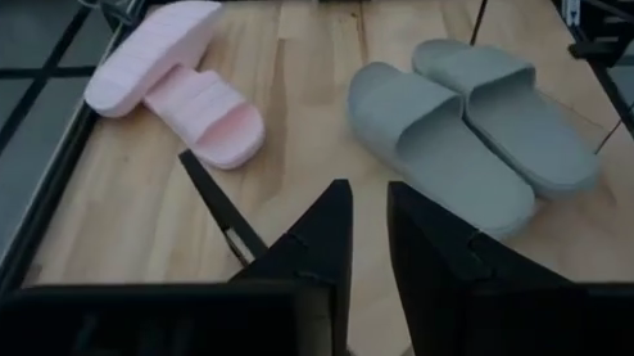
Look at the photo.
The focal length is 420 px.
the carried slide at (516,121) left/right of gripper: Right.
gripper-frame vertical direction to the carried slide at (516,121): Down.
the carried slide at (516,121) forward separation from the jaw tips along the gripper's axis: 13.5 inches.
